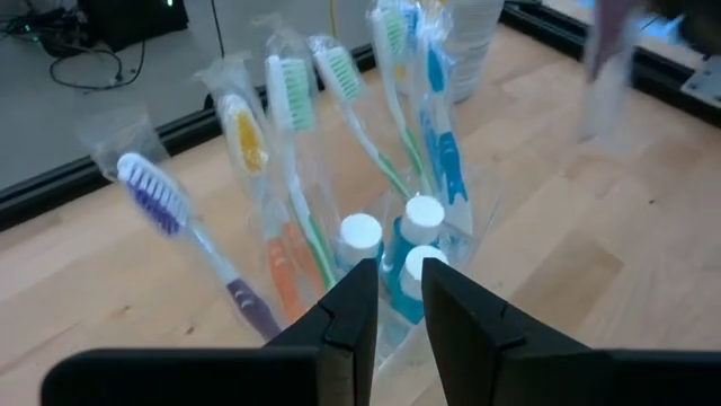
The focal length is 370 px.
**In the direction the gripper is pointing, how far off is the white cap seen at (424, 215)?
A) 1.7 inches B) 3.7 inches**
B

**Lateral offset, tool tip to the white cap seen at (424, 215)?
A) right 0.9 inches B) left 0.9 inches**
A

